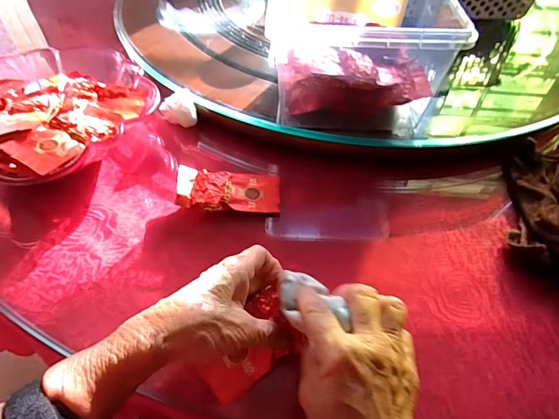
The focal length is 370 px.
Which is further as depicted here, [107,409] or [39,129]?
[39,129]

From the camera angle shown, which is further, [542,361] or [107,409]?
[542,361]

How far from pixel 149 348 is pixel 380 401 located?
14.5cm

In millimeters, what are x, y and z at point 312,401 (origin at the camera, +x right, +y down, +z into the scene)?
(21, 125, 237)

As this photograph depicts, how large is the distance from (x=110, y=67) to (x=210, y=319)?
0.410 metres

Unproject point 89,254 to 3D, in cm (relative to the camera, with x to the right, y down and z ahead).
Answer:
(-19.2, 4.6, 37.0)

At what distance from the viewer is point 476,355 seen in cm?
31.6

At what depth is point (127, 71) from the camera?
48.4cm

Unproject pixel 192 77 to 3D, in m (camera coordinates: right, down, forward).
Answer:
(-0.116, -0.177, 0.492)

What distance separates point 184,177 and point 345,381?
27.7 cm

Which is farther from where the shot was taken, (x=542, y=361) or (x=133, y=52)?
(x=133, y=52)

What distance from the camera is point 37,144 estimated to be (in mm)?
369

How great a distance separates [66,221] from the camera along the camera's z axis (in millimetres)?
396

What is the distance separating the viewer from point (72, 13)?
154.6 cm

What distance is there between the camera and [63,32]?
5.094 feet

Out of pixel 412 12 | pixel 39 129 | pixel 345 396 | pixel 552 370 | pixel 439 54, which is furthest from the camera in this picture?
pixel 439 54

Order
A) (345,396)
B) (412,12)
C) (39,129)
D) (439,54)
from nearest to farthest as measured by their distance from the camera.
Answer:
(345,396), (39,129), (412,12), (439,54)

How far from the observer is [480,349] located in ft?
1.047

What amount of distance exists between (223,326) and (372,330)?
0.102 meters

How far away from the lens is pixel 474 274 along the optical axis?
367mm

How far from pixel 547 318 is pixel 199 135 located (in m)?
0.443

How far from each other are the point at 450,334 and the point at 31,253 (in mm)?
410

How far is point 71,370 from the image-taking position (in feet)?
0.703
